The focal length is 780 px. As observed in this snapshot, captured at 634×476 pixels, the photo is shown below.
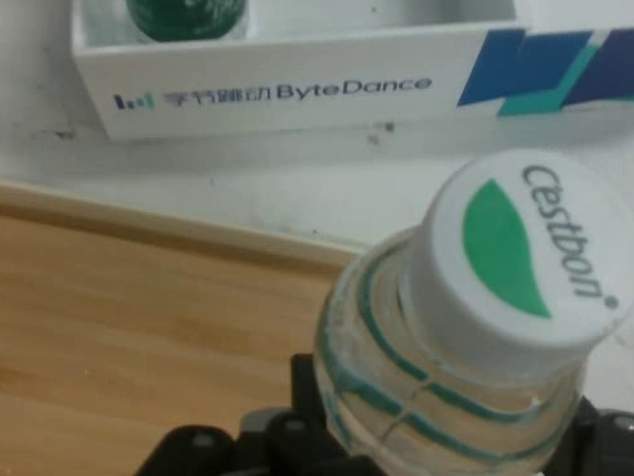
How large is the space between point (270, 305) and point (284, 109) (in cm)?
9.4

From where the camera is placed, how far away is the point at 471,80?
366mm

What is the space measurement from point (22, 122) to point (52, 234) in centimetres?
6.5

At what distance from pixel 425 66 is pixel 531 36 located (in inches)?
1.81

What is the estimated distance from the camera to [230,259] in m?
0.37

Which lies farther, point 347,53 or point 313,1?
point 313,1

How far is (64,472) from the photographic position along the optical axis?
1.084ft

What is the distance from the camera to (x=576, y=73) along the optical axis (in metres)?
0.37

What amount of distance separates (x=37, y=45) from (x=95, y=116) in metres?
0.05

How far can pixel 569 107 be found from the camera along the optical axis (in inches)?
15.67

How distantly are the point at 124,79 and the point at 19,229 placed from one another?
9.1 cm

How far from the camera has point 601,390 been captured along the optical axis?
0.35 m

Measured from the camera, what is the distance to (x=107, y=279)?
36.0 centimetres

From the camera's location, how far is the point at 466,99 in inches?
15.01

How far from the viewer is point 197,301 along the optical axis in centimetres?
35.8

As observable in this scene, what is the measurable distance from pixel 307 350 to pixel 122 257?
0.10 metres

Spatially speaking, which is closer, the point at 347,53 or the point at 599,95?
the point at 347,53

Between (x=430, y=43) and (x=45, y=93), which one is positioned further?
(x=45, y=93)

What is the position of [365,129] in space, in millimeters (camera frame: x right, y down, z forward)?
(25, -55, 395)

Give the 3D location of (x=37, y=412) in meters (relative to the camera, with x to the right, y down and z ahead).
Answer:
(-0.122, 0.077, 0.338)

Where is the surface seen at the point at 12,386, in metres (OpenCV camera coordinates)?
(-0.135, 0.066, 0.342)
